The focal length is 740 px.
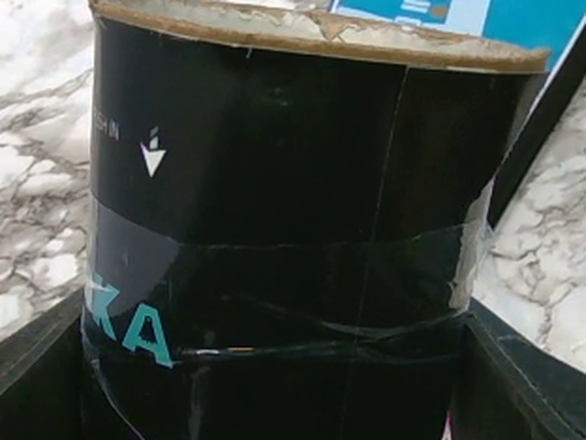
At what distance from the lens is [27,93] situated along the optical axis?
530 millimetres

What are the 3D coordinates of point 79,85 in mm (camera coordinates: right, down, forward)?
(-152, -96, 526)

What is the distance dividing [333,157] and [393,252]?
17 millimetres

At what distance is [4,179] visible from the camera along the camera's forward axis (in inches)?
19.44

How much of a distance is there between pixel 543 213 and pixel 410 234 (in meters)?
0.346

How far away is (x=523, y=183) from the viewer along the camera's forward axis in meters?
0.435

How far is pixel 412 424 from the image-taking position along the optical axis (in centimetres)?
11.4

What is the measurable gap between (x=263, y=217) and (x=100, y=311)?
34mm

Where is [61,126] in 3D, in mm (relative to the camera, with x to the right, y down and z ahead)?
(-160, -64, 509)

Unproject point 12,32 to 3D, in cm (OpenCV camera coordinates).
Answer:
(-21.5, -14.3, 56.4)

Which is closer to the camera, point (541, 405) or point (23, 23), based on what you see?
point (541, 405)

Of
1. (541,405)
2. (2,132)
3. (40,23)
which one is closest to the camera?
(541,405)

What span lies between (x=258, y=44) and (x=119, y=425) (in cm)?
6.1

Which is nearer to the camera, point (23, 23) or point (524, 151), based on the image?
point (524, 151)

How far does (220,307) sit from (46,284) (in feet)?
1.237

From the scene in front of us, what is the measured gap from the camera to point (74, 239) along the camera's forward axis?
18.21 inches

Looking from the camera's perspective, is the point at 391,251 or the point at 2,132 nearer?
the point at 391,251

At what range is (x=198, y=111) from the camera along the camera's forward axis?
0.312 ft

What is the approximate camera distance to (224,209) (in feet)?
0.318

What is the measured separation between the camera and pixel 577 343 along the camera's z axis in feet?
1.259

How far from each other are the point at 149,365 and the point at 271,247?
26 mm

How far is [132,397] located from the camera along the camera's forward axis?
10.9 centimetres

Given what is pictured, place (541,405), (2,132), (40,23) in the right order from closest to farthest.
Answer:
(541,405)
(2,132)
(40,23)
